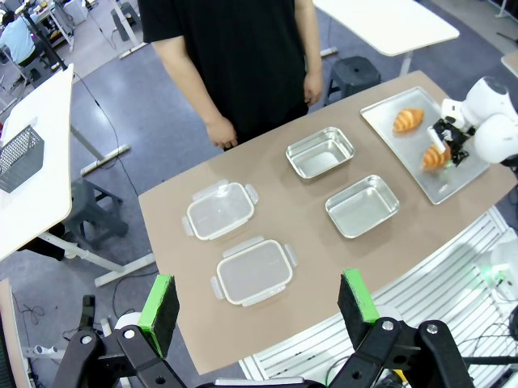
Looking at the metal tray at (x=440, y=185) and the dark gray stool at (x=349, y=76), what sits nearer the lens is the metal tray.
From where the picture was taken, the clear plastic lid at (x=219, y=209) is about 85.9 cm away.
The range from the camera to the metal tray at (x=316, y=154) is 89.9 cm.
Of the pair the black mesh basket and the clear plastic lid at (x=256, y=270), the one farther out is the black mesh basket.
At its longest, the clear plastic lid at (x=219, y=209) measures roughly 23.1 cm.
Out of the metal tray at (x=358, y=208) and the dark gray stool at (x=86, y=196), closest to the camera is the metal tray.
